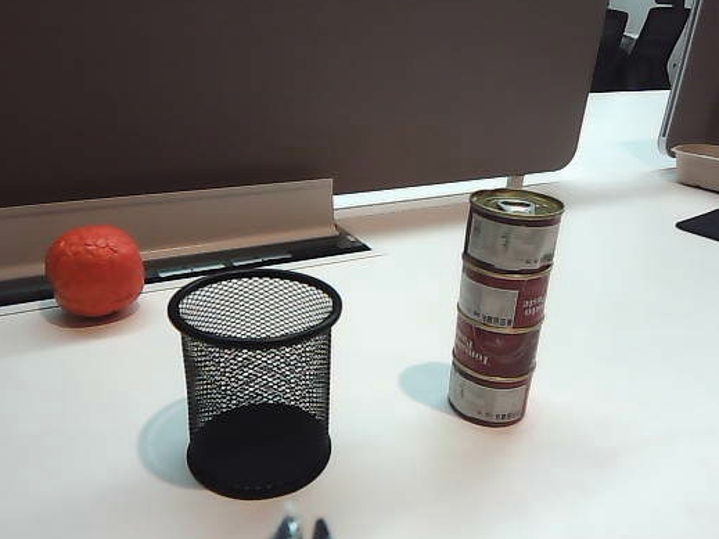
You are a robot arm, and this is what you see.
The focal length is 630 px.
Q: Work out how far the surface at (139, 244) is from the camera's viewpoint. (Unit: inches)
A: roughly 25.5 in
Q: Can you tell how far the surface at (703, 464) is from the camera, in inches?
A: roughly 14.9 in
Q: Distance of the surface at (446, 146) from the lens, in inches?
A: roughly 32.7 in
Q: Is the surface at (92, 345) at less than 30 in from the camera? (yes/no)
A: yes
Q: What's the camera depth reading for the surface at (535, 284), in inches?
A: roughly 14.4 in
